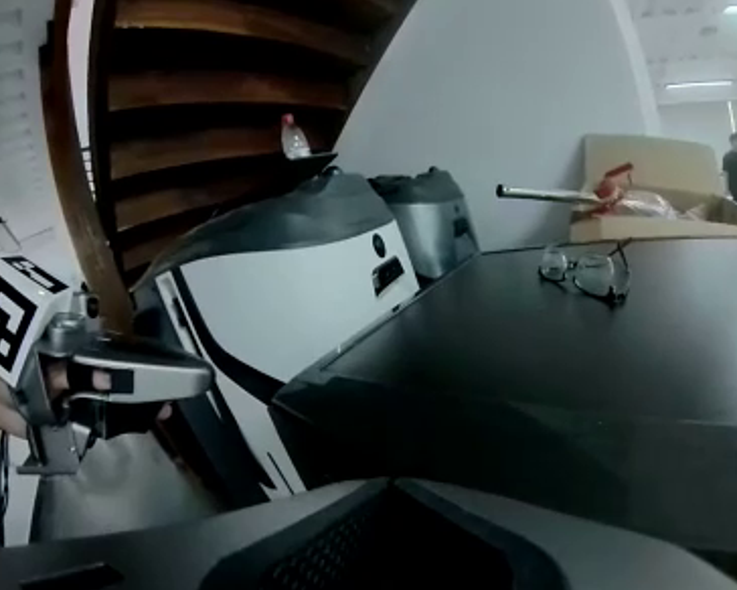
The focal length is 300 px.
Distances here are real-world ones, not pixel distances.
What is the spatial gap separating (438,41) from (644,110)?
98.6 centimetres

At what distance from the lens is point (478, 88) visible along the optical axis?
1.260 m

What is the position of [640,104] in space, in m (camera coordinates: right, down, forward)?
(1.115, -0.845, 0.908)

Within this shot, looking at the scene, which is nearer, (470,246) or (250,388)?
(250,388)

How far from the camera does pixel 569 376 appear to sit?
175 mm

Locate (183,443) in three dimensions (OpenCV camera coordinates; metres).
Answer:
(-0.912, 0.690, 1.274)

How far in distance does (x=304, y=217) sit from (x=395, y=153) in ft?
4.236

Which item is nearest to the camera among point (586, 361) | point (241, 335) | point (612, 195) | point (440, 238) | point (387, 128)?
point (586, 361)

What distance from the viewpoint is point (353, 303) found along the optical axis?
1.843ft

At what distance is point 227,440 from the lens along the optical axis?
2.233 feet

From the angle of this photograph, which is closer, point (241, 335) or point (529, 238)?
point (241, 335)

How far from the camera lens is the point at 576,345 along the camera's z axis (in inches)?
8.04

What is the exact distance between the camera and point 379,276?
631 mm

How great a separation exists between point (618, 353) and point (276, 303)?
0.472 m

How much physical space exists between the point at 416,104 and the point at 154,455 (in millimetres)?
2662

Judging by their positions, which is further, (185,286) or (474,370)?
(185,286)

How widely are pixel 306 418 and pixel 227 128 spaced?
1.533 metres

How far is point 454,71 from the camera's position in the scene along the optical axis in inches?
50.49

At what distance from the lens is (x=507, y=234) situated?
1.455 meters

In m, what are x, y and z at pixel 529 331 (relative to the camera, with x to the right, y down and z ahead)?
(0.144, 0.031, 0.251)

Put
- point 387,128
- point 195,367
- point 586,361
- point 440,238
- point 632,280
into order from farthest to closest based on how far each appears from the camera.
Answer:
1. point 387,128
2. point 440,238
3. point 632,280
4. point 195,367
5. point 586,361

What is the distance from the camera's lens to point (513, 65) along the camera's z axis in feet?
3.732

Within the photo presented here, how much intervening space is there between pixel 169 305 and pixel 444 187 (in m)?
1.014
